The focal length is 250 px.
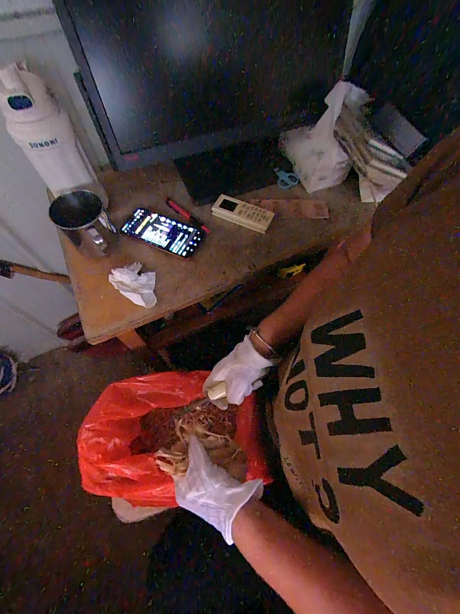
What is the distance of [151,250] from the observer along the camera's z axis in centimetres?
48.5

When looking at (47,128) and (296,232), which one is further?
(296,232)

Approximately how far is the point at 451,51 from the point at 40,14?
67.1 centimetres

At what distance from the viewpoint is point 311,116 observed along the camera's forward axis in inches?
18.80

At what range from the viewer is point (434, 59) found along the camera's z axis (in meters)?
0.44

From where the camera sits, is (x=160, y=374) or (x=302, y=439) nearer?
(x=302, y=439)

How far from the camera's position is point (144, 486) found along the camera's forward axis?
41.4cm

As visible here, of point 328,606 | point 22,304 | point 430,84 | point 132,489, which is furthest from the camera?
point 22,304

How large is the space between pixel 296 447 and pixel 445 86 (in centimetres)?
67.9

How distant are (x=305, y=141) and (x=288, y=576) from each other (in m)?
0.68

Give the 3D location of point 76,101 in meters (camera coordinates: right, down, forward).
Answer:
(-0.311, -0.414, 0.514)

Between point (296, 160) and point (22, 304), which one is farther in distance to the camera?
point (22, 304)

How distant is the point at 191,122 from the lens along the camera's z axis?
1.424 feet

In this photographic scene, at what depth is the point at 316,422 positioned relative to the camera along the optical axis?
25.1 cm

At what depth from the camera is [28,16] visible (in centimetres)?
40.7

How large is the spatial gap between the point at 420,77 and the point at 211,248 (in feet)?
1.58

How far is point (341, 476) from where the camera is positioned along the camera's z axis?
0.694 ft

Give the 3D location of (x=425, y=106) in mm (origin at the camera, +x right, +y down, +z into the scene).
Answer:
(378, -387, 503)

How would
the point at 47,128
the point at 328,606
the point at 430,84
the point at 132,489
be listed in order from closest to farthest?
the point at 328,606, the point at 47,128, the point at 132,489, the point at 430,84

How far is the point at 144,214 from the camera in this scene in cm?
51.9

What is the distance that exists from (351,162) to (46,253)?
831 millimetres

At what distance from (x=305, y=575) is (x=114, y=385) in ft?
1.27

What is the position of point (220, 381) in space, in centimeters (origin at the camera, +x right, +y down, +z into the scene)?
(-1.5, 11.5, 38.7)
